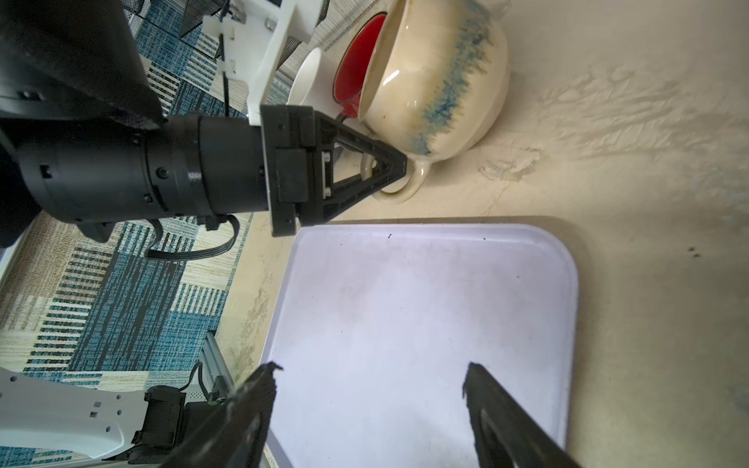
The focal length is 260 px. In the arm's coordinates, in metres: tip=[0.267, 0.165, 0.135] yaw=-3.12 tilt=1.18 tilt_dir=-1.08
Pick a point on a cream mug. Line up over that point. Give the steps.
Cream mug: pixel (438, 84)
Going straight down, the gripper lands at: (505, 381)
Offset right in the image ~ 0.037 m (measured in the arm's xy plane; from this camera angle, the point appears left of the landing spot)
Offset up in the image ~ 0.139 m
Image right, in the arm's axes = (cos(yaw), sin(yaw)) = (cos(-3.12), sin(-3.12)) = (-1.000, -0.022)
Image up, in the arm's axes = (-sin(yaw), cos(yaw)) = (0.022, -1.000)
Move = offset right * image right + offset up * image up = 0.037 * (-1.000, -0.022) + 0.139 * (0.022, -1.000) = (-0.034, -0.140) m
Target = tip + move = (0.267, 0.165) + (-0.034, -0.140) = (0.233, 0.025) m
Length of the move = sqrt((-0.034)**2 + (-0.140)**2) = 0.144 m
Lined up to begin with (within 0.02 m)? 0.144 >= 0.02, so no
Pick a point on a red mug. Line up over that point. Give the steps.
Red mug: pixel (357, 64)
Going straight down, the gripper lands at: (505, 381)
Offset right in the image ~ -0.059 m
Offset up in the image ~ 0.294 m
Image right, in the arm's axes = (cos(yaw), sin(yaw)) = (cos(-3.12), sin(-3.12)) = (-1.000, -0.022)
Image up, in the arm's axes = (-sin(yaw), cos(yaw)) = (0.022, -1.000)
Move = offset right * image right + offset up * image up = -0.059 * (-1.000, -0.022) + 0.294 * (0.022, -1.000) = (0.065, -0.293) m
Target = tip + move = (0.267, 0.165) + (0.065, -0.293) = (0.332, -0.128) m
Length of the move = sqrt(0.065**2 + (-0.293)**2) = 0.300 m
Lined up to begin with (within 0.02 m)? 0.300 >= 0.02, so no
